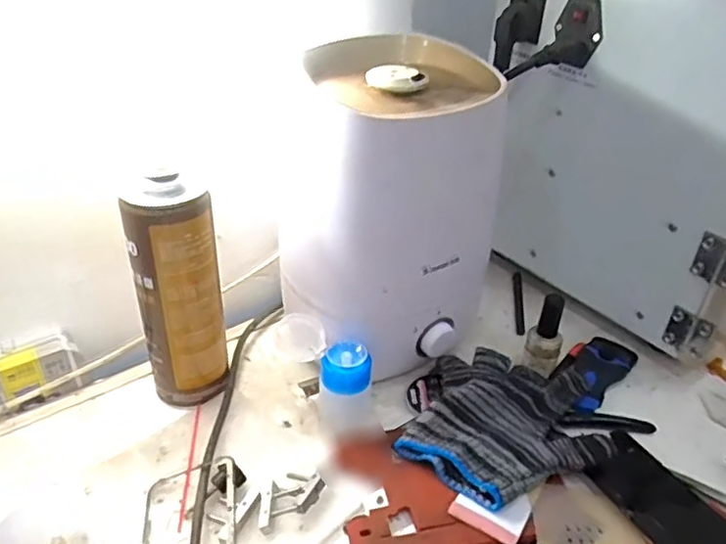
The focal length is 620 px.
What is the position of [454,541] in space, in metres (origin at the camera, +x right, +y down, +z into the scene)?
(0.063, 0.187, 0.430)

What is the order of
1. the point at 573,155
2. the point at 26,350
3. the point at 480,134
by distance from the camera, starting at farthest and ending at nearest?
the point at 573,155 → the point at 26,350 → the point at 480,134

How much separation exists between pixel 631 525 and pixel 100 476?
0.390 m

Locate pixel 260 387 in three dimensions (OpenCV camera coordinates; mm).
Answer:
(-93, 105, 561)

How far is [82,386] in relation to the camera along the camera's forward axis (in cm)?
54.5

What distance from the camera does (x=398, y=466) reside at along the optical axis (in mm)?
482

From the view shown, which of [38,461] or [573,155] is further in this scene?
[573,155]

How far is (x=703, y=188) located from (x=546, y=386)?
0.206 metres

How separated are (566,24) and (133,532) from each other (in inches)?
21.26

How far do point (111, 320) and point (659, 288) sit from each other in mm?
498

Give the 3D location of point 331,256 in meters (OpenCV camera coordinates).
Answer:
(-0.024, -0.012, 0.480)

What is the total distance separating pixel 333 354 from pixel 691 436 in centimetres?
31.5

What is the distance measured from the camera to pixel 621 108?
0.542 metres

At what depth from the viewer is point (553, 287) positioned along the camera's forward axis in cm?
67.0

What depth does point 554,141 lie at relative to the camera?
60.7 centimetres

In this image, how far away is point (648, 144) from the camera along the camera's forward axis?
0.533m

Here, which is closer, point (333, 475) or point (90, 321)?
point (333, 475)

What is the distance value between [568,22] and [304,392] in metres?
0.406

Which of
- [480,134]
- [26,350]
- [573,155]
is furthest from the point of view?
[573,155]

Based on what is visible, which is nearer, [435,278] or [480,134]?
[480,134]

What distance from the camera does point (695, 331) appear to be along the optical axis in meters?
0.545

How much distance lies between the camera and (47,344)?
52.0cm

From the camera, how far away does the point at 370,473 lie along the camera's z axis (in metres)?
0.481
